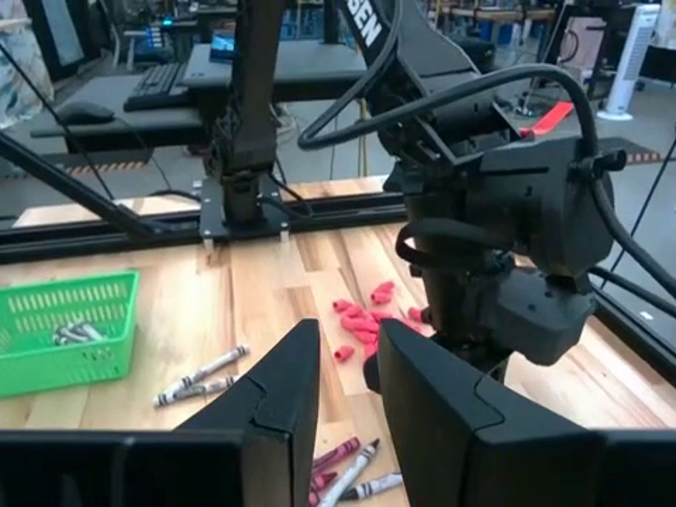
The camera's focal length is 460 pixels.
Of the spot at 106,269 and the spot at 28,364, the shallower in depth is the spot at 28,364.
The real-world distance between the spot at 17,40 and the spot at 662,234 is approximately 4.715 m.
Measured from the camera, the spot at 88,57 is 4.986 m away.
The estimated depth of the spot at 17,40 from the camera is 3.542 m.
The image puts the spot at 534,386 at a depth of 0.425 m.
